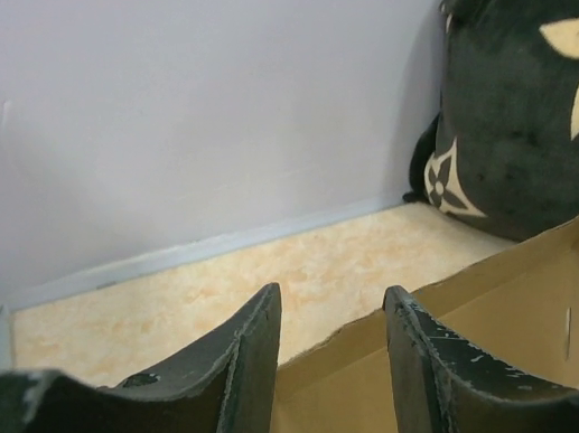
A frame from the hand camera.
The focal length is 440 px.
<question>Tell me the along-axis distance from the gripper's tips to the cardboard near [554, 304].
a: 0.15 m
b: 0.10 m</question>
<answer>b: 0.10 m</answer>
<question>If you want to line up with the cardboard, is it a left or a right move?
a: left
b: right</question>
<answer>b: right</answer>
